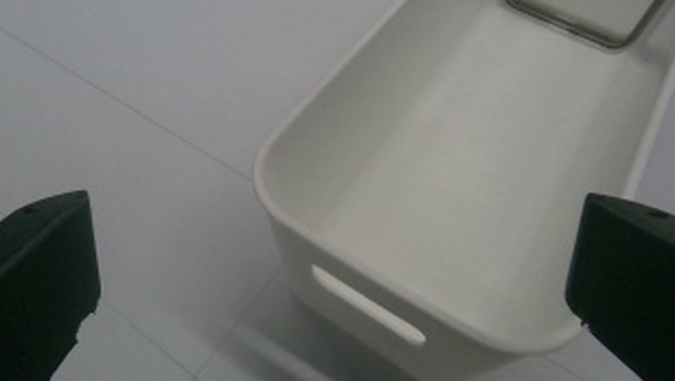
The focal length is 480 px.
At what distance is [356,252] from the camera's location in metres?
0.230

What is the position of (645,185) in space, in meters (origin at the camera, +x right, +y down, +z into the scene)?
(0.153, -0.003, 0.256)

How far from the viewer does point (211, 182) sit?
0.822ft

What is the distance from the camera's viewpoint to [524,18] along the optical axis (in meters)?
0.317

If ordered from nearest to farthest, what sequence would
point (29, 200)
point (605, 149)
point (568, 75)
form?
point (29, 200), point (605, 149), point (568, 75)

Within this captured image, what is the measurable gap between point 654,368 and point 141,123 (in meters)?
0.262

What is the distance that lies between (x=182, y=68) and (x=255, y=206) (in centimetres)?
11.6

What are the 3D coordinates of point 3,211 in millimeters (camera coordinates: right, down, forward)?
(-180, 11, 238)

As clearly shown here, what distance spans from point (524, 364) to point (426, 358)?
0.068 m

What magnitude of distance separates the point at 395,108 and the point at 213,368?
159mm

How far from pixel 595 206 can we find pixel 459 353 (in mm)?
65

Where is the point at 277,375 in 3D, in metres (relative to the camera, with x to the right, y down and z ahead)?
(-0.026, 0.079, 0.201)

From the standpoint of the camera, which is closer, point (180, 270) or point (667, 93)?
point (667, 93)

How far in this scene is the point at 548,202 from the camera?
0.817ft

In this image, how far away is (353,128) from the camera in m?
0.211

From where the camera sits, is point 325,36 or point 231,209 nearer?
point 231,209

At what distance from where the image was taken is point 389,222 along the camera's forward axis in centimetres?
23.9

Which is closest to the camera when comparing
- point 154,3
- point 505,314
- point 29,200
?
point 505,314

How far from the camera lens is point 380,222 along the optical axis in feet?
0.784

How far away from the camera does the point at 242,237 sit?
23.4cm

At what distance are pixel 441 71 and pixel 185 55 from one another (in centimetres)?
16.2

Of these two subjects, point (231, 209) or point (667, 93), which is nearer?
point (667, 93)

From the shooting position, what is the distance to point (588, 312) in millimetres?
93
